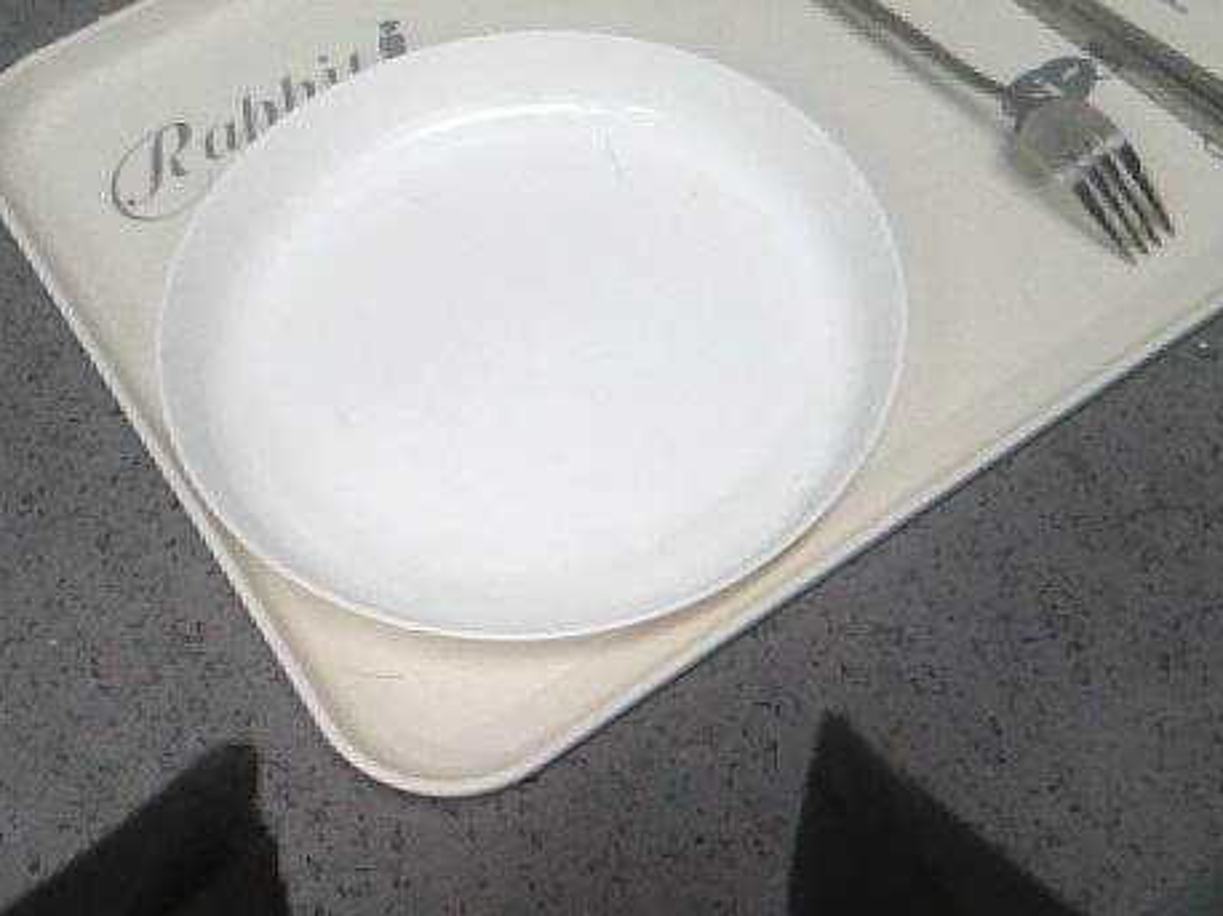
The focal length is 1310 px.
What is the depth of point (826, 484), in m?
0.30
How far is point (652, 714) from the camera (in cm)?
28.9
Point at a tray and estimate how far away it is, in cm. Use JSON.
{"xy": [100, 142], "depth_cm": 38.2}
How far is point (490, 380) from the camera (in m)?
0.33
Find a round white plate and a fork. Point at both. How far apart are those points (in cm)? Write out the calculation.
Round white plate: pixel (532, 324), depth ≈ 33.8 cm
Fork: pixel (1061, 132), depth ≈ 34.4 cm
Offset across the image ≈ 14.7 cm
Depth offset = 34.4 - 33.8 = 0.6 cm
Total distance = sqrt(offset across the image^2 + depth offset^2) = sqrt(14.7^2 + 0.6^2) = 14.7 cm
